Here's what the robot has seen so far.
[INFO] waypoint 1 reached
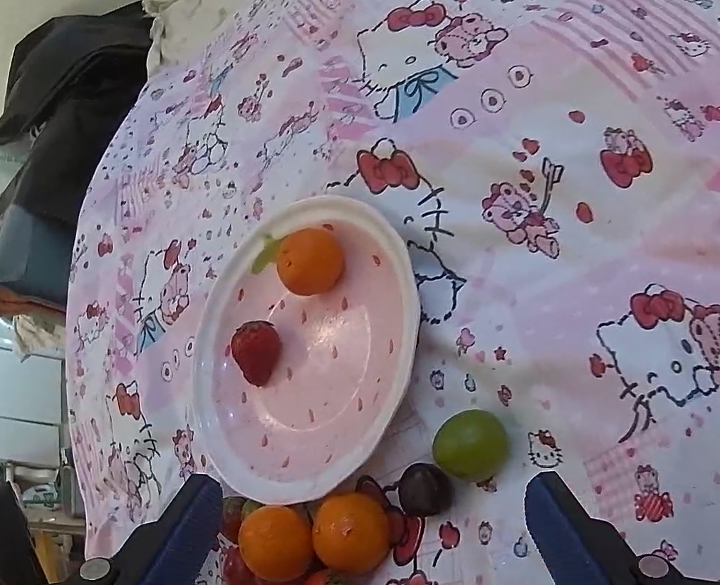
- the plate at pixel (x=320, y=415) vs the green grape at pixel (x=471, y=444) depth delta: 9.2 centimeters.
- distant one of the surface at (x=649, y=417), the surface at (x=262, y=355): The surface at (x=262, y=355).
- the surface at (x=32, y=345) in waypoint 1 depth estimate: 80.6 centimeters.
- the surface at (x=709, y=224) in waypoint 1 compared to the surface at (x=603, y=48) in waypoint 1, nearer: The surface at (x=709, y=224) in waypoint 1.
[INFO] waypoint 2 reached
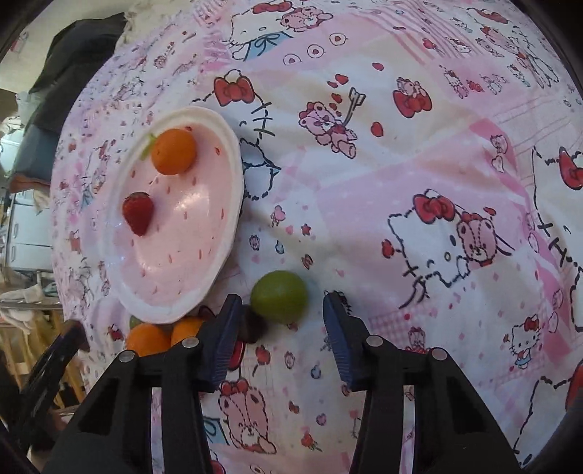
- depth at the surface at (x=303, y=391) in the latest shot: 11.3 centimeters.
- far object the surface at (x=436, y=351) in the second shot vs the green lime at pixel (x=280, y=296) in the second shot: The green lime at pixel (x=280, y=296) in the second shot.
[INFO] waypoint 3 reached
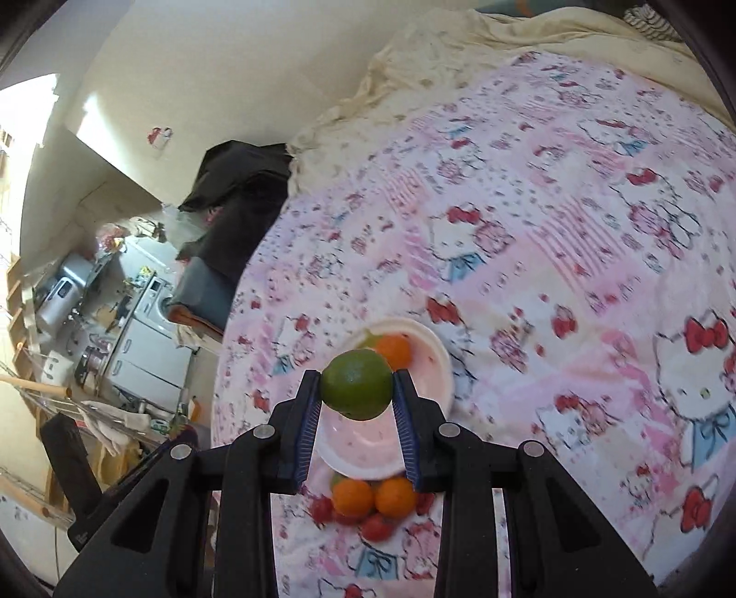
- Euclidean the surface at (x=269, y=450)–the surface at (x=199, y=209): 134.8 centimeters.
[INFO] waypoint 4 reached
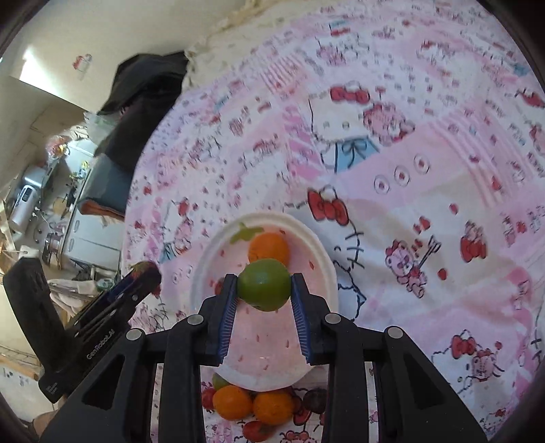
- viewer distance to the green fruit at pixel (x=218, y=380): 19.2 centimeters.
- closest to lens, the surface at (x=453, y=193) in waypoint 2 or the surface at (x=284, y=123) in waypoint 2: The surface at (x=453, y=193) in waypoint 2.
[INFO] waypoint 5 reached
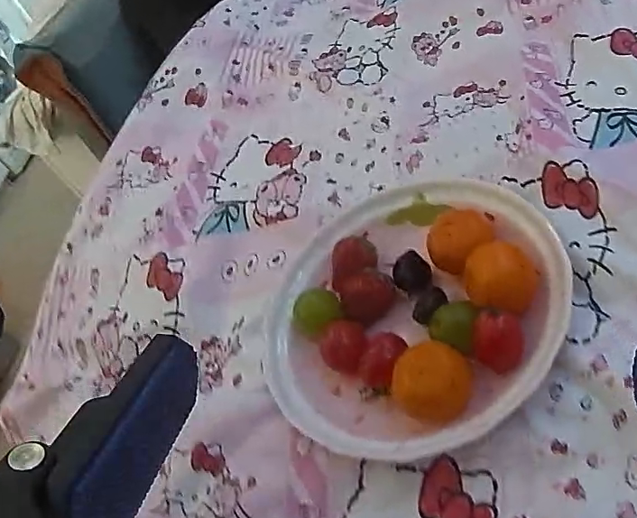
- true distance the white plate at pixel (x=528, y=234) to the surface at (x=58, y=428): 39.2 centimeters.
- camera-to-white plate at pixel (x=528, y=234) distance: 32.8 centimeters.
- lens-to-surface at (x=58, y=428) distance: 41.3 centimeters.
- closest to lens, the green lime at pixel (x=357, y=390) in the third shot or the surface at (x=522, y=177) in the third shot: The green lime at pixel (x=357, y=390) in the third shot.
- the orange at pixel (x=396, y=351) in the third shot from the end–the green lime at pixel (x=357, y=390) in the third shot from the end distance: 20.9 centimeters.
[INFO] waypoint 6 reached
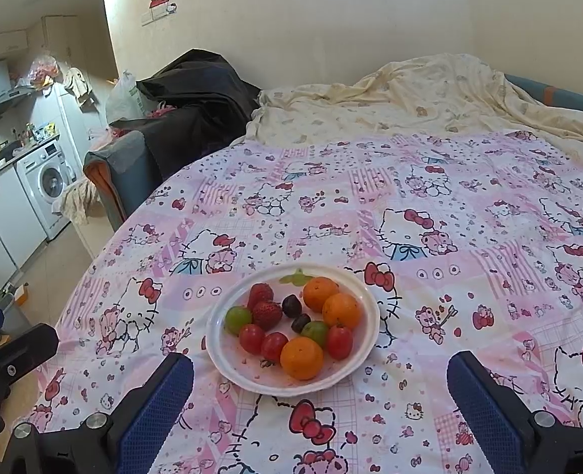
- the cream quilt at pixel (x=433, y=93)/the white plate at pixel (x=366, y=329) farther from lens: The cream quilt.
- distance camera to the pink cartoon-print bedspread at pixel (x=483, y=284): 32.0 centimeters.
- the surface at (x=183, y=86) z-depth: 117.2 centimeters.
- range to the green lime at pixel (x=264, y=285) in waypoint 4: 11.4 centimeters.
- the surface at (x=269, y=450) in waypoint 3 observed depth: 7.2 centimeters.
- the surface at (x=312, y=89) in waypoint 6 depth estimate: 148.9 centimeters.
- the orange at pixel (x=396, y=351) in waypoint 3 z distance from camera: 32.1 centimeters.
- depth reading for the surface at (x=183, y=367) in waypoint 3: 239.3 centimeters.
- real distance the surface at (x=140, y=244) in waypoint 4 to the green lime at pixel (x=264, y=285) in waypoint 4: 38.7 centimeters.
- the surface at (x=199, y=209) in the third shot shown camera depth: 111.4 centimeters.
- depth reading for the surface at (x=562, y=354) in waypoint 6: 21.3 centimeters.
